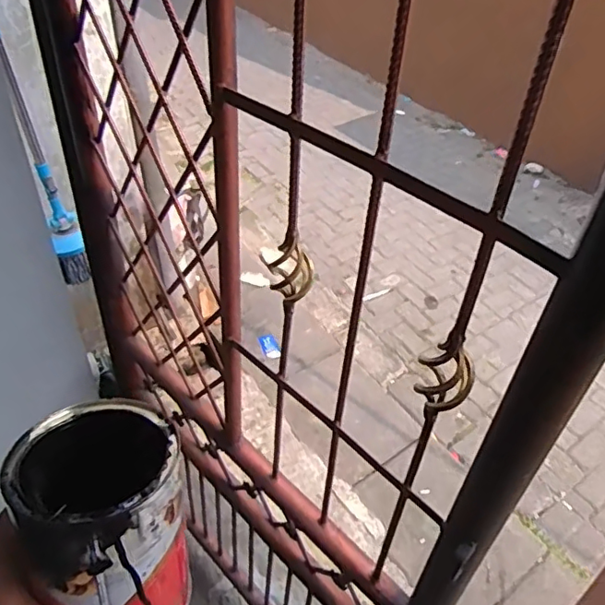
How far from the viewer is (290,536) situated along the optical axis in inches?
43.85

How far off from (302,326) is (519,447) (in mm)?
2243

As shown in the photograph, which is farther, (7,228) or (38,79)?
(38,79)

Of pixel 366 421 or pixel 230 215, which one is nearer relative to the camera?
pixel 230 215

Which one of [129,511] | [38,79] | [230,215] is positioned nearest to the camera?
[129,511]

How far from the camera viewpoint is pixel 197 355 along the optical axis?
9.271 feet

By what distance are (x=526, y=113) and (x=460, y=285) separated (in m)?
2.518

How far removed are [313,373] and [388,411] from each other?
38.2 cm

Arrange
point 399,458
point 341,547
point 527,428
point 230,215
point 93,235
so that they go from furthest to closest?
point 399,458 → point 93,235 → point 341,547 → point 230,215 → point 527,428

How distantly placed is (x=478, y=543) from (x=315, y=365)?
1866 millimetres

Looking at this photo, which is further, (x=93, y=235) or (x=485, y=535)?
(x=93, y=235)

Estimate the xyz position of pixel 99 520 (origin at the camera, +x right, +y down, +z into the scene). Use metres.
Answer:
(-0.108, 0.116, 0.296)

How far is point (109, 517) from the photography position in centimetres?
29.8

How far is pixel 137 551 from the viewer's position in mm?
316

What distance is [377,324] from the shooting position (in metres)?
2.709

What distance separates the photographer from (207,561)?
164.7 centimetres

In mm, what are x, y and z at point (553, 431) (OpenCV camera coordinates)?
(222, 113, 489)

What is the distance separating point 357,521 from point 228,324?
133.7 centimetres

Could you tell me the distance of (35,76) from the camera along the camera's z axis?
60.18 inches

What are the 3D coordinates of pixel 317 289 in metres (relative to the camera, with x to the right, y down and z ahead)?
(0.081, -0.074, 2.889)

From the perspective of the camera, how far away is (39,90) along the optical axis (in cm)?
156.9

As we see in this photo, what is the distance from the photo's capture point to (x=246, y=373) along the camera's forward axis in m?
2.316

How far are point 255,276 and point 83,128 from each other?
196.6cm
